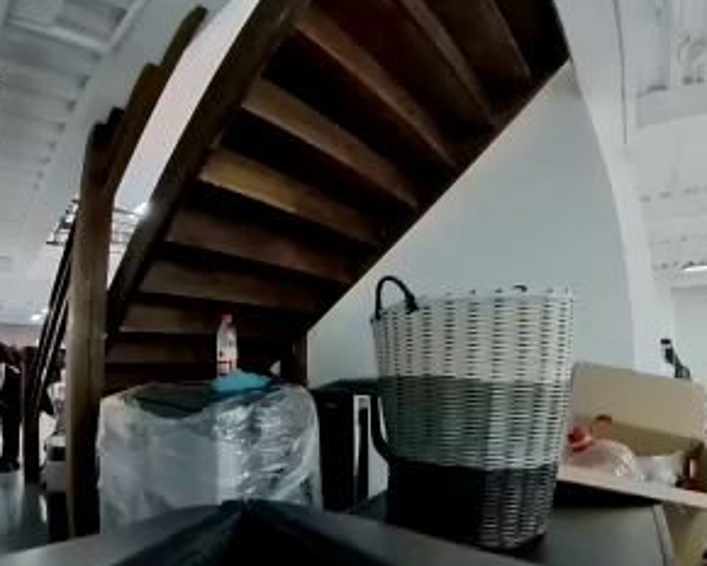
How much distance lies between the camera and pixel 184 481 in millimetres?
782

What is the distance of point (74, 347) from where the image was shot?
129.7 centimetres

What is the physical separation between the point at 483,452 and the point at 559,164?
1.643 meters

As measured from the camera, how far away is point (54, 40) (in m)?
1.219

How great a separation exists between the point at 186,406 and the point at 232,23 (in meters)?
1.325

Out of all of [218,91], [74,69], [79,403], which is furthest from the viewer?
[74,69]

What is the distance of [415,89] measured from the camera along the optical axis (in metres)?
1.546

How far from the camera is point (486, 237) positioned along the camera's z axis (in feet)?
6.222

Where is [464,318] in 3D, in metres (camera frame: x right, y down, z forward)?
(0.180, 0.055, 0.608)

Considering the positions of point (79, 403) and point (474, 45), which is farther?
point (474, 45)

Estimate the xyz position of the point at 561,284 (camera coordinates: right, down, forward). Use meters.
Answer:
(0.971, -0.009, 1.708)

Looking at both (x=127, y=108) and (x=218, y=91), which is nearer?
(x=218, y=91)

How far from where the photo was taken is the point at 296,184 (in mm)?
1574

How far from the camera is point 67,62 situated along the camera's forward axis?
1369 mm

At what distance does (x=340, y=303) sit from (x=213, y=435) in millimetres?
1532

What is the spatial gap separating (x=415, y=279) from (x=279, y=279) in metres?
0.749

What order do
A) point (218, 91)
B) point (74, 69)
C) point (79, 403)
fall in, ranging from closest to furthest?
point (218, 91)
point (79, 403)
point (74, 69)

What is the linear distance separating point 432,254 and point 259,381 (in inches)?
50.45

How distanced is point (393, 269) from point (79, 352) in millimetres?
1692

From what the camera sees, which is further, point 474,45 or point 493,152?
point 493,152

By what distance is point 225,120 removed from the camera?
1.062m

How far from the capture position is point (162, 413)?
2.764 feet

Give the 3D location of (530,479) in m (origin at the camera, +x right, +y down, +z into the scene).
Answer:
(0.311, 0.313, 0.569)
